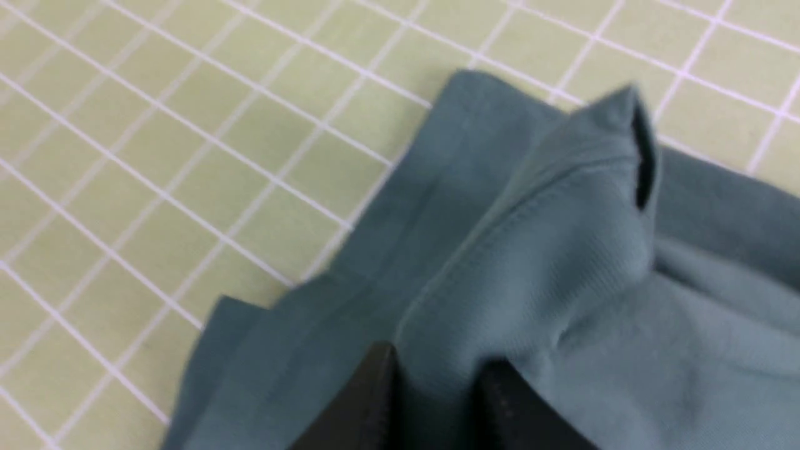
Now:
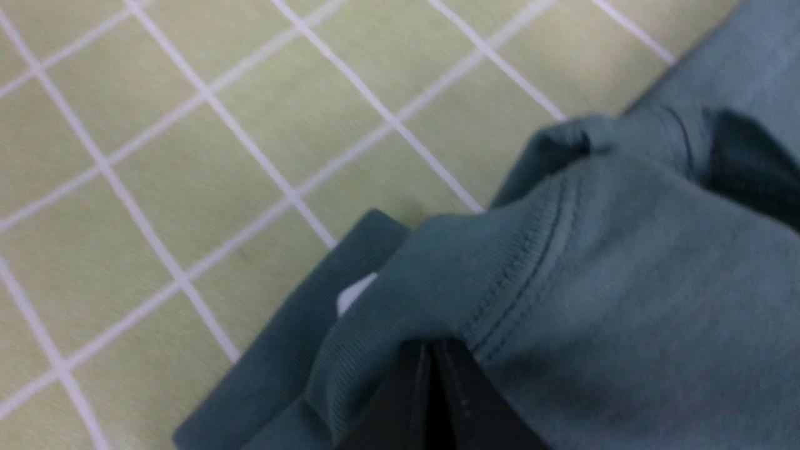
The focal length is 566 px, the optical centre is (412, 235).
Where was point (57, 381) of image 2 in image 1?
out of view
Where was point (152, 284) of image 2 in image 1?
[81, 382]
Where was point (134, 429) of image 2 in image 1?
out of view
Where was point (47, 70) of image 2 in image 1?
out of view
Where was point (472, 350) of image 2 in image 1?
on the gripper
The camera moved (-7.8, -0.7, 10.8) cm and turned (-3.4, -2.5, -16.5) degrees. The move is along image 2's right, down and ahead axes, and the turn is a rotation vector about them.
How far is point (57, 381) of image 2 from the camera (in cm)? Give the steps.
Match in image 1: out of view, so can't triangulate
Depth: about 16.1 cm
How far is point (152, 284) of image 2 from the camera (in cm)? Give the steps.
Match in image 1: (81, 382)
Lens distortion: small
With the camera's turn undone = (81, 382) rotated by (3.4, 2.5, 16.5) degrees = (93, 251)
Parallax in x = 93 - 152 = -59 px
Pixels from centre = 93 - 412 = -319 px
Depth = (focal length * move right - pixels from centre * move ahead) / parallax = (566 * (-7.8) - (-319) * 10.8) / (-59) = (-4414.8 - (-3445.2)) / (-59) = -969.6 / (-59) = 16.4 cm
